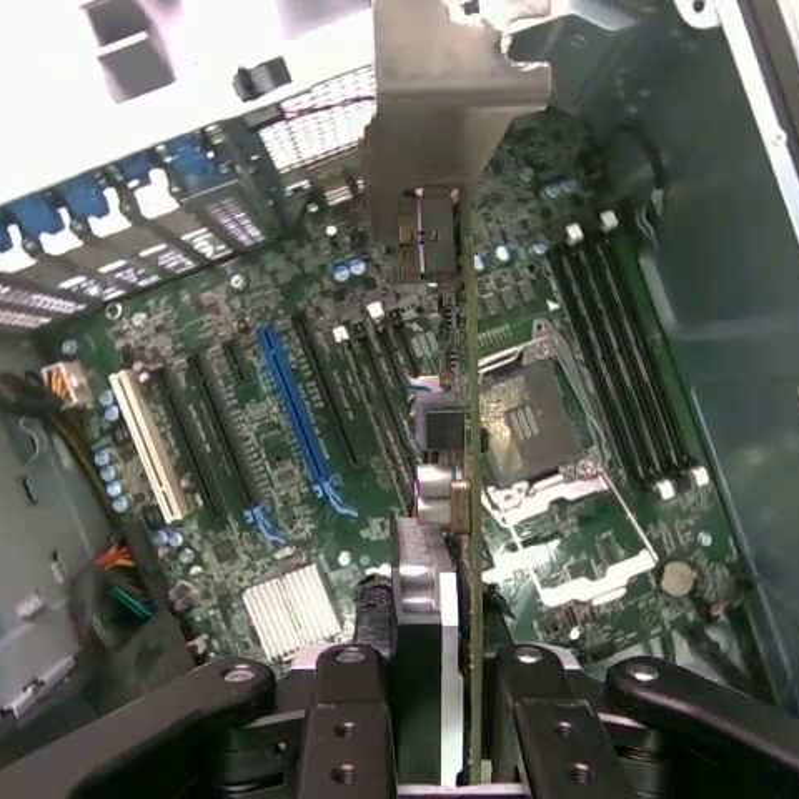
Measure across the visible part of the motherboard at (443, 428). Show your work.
Physical size ≈ 30.6 cm
Opposite edges: (149, 528), (668, 353)
Size in the image = √((668 - 149)² + (528 - 353)²) = 548 px
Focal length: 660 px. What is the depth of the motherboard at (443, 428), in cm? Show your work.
Depth = focal length · physical size / size in the image = 660 · 30.6 / 548 = 36.9 cm
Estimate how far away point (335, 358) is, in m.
0.362
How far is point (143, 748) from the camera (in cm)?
8.2
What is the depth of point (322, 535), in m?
0.365
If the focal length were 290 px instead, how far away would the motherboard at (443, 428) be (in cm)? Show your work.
Depth = focal length · physical size / size in the image = 290 · 30.6 / 548 = 16.2 cm
